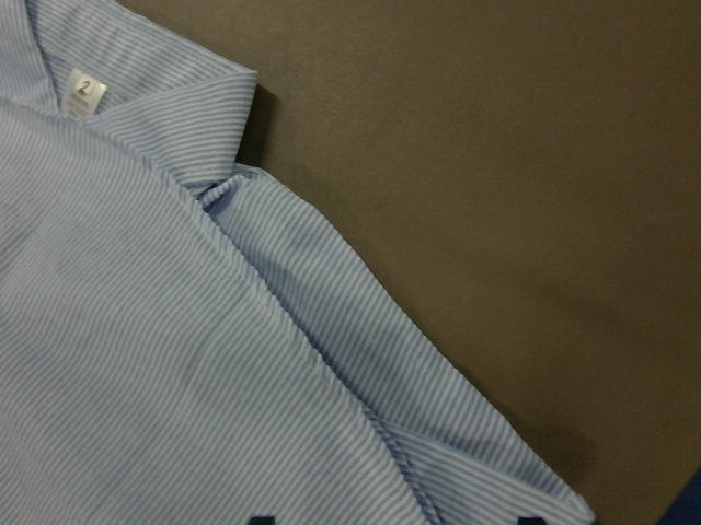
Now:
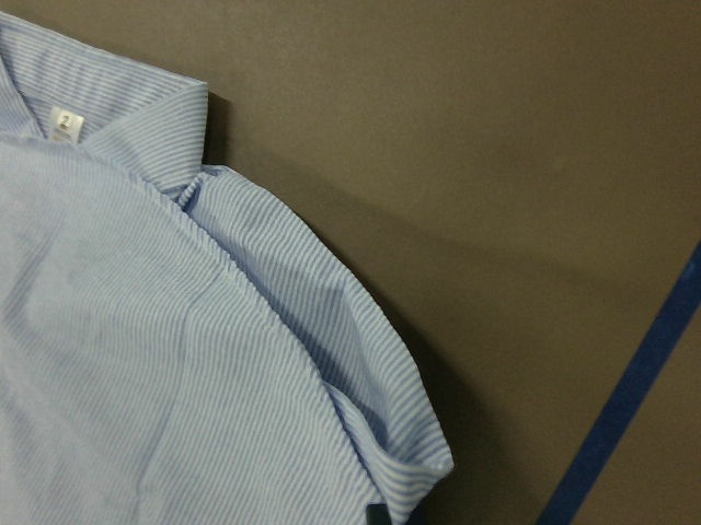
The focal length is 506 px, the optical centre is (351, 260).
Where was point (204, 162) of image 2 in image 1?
[238, 160]
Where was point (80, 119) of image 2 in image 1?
[102, 88]
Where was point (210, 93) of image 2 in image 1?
[259, 85]
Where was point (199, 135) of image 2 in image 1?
[239, 128]
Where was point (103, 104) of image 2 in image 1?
[132, 75]
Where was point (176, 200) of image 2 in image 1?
[199, 198]
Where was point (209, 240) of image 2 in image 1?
[235, 251]
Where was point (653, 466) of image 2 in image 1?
out of view
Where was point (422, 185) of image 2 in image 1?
[490, 230]
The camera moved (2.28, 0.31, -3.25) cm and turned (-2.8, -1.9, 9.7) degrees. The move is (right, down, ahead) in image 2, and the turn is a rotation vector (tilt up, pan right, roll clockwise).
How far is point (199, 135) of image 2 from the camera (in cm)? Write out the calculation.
In image 1: (239, 128)
Lens distortion: small
With the camera's turn undone = (239, 128) rotated by (2.8, 1.9, -9.7) degrees = (232, 122)
Parallax in x = 232 - 199 = 33 px
Pixels from centre = 232 - 351 = -119 px
Depth = (focal length · move right - pixels from centre · move ahead) / parallax = (506 · 2.28 - (-119) · (-3.25)) / 33 = (1153.68 - 386.75) / 33 = 766.93 / 33 = 23.2 cm
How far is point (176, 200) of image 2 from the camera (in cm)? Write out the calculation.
In image 1: (199, 198)
Lens distortion: small
With the camera's turn undone = (199, 198) rotated by (2.8, 1.9, -9.7) degrees = (206, 199)
Parallax in x = 206 - 176 = 30 px
Pixels from centre = 206 - 351 = -145 px
Depth = (focal length · move right - pixels from centre · move ahead) / parallax = (506 · 2.28 - (-145) · (-3.25)) / 30 = (1153.68 - 471.25) / 30 = 682.43 / 30 = 22.7 cm
